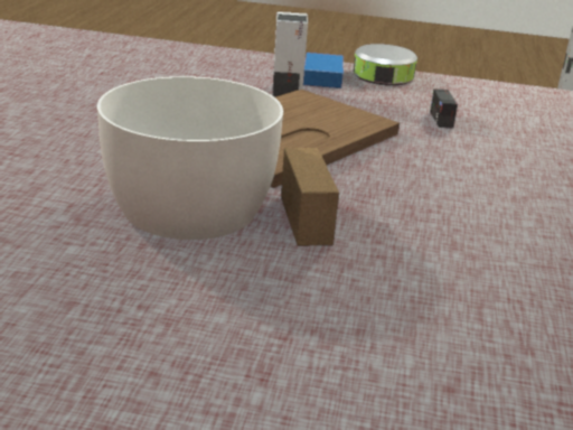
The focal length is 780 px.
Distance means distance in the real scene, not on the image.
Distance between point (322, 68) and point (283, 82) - 7.8 centimetres
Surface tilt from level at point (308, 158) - 0 degrees
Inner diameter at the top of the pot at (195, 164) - 15.0 centimetres
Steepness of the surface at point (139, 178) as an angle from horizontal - 85 degrees
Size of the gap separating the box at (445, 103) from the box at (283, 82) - 16.0 centimetres
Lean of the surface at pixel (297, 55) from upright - 0 degrees
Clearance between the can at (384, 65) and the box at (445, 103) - 9.8 centimetres
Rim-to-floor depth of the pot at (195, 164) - 8.9 centimetres
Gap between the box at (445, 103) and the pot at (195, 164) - 28.5 centimetres
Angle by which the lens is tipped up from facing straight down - 62 degrees
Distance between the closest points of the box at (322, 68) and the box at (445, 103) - 12.6 centimetres
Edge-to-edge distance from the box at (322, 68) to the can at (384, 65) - 1.6 centimetres
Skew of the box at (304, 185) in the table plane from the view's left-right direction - 81 degrees
